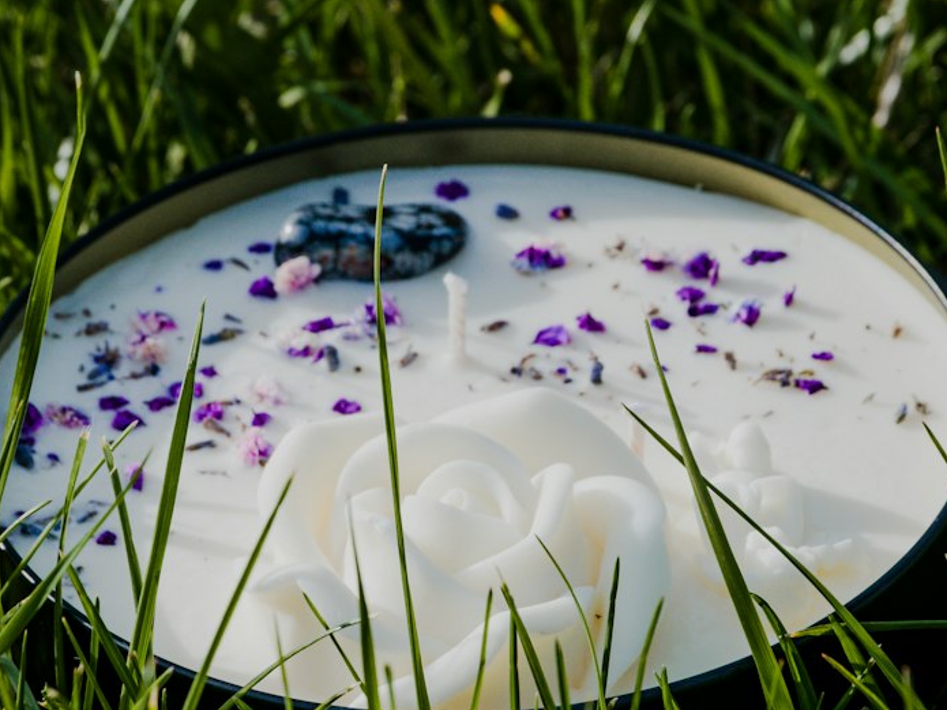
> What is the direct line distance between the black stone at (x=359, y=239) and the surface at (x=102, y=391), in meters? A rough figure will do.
0.06 meters
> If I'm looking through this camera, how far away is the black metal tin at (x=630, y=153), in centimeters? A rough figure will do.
58 centimeters
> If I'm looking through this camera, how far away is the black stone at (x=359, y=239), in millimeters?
568 millimeters
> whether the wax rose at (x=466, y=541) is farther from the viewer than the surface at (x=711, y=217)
nope
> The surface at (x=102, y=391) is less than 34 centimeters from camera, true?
nope
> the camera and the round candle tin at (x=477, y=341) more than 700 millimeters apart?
nope
